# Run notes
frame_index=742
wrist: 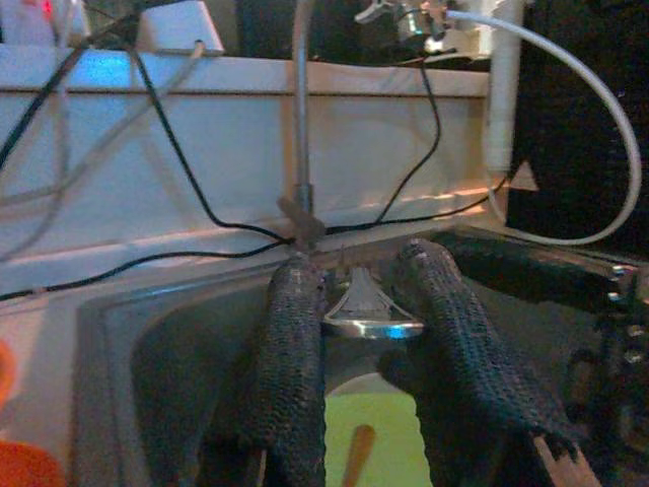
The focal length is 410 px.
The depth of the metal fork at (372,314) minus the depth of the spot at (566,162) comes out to -18 inches.
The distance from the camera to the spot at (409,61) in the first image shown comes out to 23 inches.
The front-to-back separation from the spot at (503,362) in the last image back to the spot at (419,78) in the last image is 21 inches.
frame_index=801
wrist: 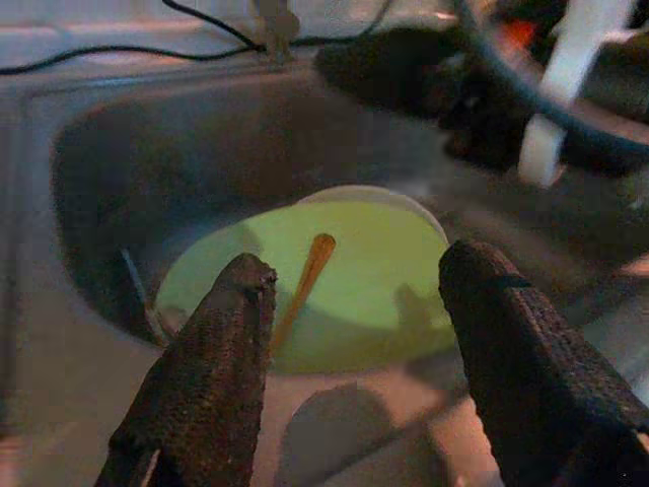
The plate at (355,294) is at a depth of 13 inches.
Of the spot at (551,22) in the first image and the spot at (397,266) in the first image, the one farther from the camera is the spot at (551,22) in the first image.
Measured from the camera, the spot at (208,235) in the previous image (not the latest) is 20 inches away.
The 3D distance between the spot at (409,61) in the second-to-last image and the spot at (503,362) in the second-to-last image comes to 24 inches.
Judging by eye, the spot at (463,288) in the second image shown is 4 inches from the camera.
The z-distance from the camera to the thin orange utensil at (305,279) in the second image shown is 14 inches.
